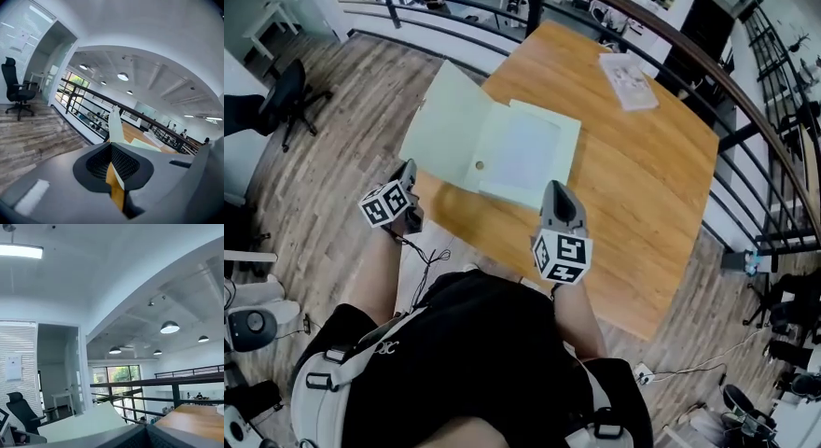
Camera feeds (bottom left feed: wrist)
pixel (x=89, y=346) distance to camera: 613.7 cm.
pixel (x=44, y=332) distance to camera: 484.2 cm.
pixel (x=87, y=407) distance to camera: 231.9 cm.
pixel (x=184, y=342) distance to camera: 638.7 cm.
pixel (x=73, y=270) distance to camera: 292.3 cm.
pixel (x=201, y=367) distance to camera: 532.9 cm.
